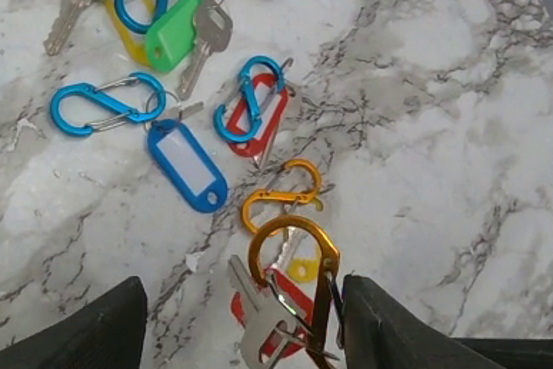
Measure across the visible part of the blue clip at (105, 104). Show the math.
Actual size: about 5.2 cm
Endpoints: (50, 116), (166, 92)
Size in pixels = sqrt((166 - 50)^2 + (116 - 92)^2) = 118 px
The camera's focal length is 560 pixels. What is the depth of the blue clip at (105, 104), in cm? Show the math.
Distance from the camera = focal length * actual size / size in pixels = 560 * 5.2 / 118 = 24.7 cm
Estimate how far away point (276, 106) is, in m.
0.290
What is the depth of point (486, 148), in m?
0.380
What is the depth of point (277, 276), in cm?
27.4
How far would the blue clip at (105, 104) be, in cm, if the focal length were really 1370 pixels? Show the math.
Distance from the camera = focal length * actual size / size in pixels = 1370 * 5.2 / 118 = 60.4 cm
